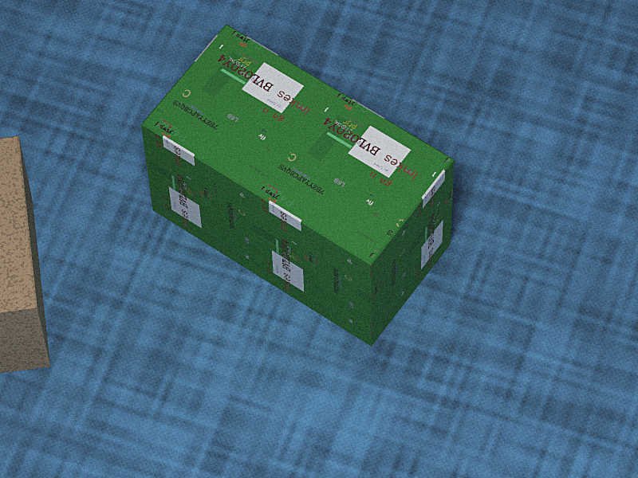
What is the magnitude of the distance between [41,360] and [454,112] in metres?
0.223

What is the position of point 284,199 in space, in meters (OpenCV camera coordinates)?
(-0.015, -0.017, 1.230)

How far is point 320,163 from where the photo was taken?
1238mm

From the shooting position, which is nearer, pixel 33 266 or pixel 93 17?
pixel 33 266

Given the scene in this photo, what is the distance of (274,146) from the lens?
1.243 m

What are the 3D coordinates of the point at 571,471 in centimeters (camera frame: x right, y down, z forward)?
(10.8, 9.9, 125.4)

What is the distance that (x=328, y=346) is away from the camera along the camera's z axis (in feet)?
4.212

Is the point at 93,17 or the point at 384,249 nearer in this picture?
the point at 384,249

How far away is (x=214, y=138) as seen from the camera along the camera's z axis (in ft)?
4.085

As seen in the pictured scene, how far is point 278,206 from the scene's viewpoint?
122.9cm

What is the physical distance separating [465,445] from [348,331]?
0.074m

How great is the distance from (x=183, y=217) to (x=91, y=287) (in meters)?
0.051

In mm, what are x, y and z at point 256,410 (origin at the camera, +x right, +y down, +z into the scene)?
(-27, 74, 1270)

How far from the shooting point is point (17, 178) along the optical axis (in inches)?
49.60

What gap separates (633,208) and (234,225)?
0.183m

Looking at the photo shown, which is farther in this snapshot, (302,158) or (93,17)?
(93,17)

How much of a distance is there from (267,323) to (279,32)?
152mm

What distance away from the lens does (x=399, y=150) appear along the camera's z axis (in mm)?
1241

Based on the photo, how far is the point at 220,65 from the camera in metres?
1.262

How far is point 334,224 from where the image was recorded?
122.4 centimetres

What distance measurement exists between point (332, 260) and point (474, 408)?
9.5 centimetres
